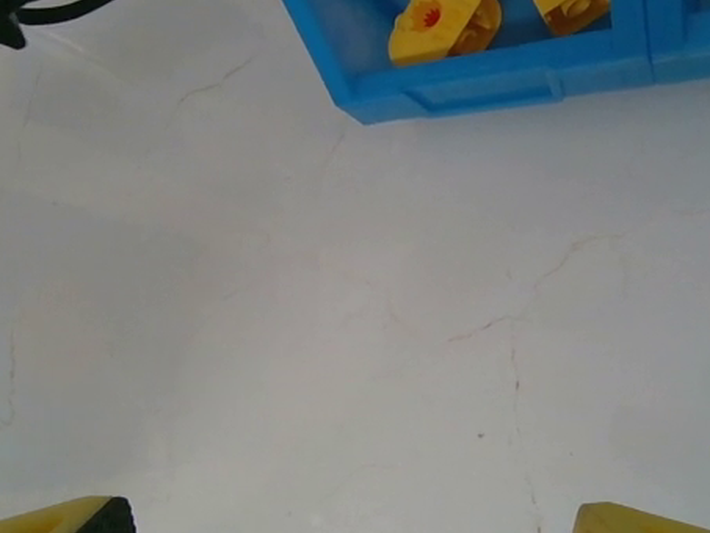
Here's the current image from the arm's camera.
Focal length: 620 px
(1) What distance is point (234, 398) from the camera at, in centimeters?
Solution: 41 centimeters
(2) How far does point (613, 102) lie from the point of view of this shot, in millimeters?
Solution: 315 millimeters
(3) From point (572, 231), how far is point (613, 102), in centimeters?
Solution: 7 centimeters
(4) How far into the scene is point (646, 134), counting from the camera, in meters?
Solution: 0.30 meters
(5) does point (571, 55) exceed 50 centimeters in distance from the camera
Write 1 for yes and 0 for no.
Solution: 0
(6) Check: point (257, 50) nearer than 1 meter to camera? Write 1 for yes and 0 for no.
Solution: 1
